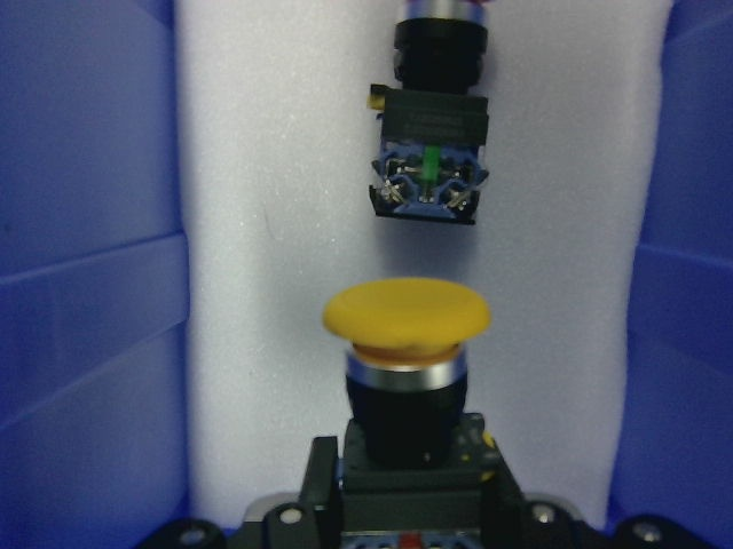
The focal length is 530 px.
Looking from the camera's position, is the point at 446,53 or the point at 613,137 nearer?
the point at 446,53

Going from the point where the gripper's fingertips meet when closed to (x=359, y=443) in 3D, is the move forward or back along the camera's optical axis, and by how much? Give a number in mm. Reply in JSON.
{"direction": "back", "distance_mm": 26}

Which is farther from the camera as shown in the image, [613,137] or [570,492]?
[570,492]

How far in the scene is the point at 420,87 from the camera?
16.4cm

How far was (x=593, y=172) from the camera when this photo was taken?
192 mm

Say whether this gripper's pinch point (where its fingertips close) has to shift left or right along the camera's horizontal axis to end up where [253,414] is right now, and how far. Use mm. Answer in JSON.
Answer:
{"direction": "left", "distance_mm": 58}

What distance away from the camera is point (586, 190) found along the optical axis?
19.4cm

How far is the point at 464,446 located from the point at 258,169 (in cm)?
12.2

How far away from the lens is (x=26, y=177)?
11.5 centimetres

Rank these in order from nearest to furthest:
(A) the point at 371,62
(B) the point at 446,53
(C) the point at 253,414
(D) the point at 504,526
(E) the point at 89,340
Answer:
1. (D) the point at 504,526
2. (E) the point at 89,340
3. (B) the point at 446,53
4. (A) the point at 371,62
5. (C) the point at 253,414

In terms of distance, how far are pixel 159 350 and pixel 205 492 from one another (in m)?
0.070

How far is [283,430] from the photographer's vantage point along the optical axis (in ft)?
0.694

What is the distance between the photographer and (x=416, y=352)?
4.61 inches

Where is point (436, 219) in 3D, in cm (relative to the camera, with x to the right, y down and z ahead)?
(2.1, -1.8, 16.9)

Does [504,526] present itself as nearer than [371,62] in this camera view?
Yes

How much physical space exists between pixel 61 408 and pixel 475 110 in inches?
5.47

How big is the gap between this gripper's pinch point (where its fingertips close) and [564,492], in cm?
9.0

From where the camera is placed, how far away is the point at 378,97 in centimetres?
16.4

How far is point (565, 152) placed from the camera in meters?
0.192

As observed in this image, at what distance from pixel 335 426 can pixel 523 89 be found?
0.477ft

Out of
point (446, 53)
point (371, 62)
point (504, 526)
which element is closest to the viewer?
point (504, 526)

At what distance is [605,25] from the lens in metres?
0.184

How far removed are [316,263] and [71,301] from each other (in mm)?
89

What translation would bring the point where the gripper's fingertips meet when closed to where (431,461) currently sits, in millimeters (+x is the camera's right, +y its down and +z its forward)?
(2, -15, -38)

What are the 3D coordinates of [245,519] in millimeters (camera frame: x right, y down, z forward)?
(-26, 50, 110)

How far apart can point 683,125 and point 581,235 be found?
4.8 centimetres

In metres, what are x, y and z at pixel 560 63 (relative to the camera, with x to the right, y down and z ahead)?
(0.067, -0.075, 0.187)
